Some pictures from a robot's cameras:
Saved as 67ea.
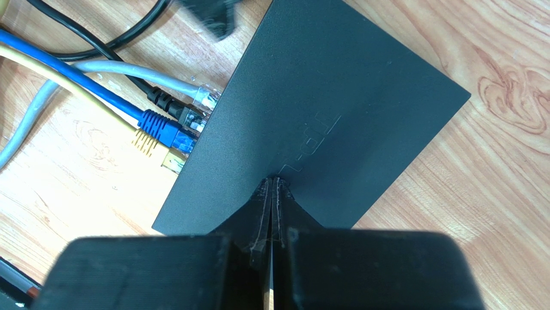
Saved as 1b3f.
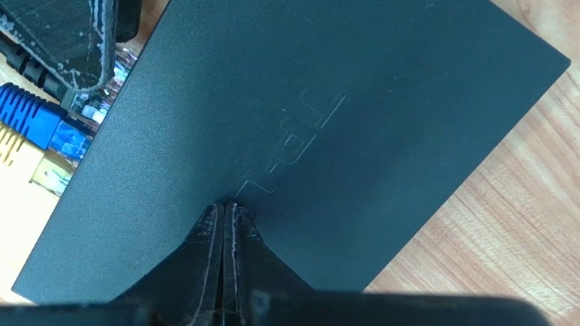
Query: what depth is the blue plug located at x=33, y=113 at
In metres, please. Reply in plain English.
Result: That's 0.14 m.
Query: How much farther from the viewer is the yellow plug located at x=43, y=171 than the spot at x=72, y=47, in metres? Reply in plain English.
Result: The yellow plug located at x=43, y=171 is farther by 0.03 m.
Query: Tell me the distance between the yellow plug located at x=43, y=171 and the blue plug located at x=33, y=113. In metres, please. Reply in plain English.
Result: My estimate is 0.02 m.
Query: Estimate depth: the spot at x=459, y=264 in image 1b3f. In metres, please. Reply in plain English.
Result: Depth: 0.19 m.
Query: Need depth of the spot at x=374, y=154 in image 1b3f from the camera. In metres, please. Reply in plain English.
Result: Looks like 0.15 m.
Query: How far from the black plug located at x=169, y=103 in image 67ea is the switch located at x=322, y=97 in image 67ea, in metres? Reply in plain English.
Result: I get 0.08 m.
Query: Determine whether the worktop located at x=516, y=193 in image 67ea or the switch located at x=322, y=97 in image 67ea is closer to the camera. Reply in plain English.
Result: It's the switch.
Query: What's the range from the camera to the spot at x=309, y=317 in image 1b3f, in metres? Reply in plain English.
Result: 0.03 m or so.
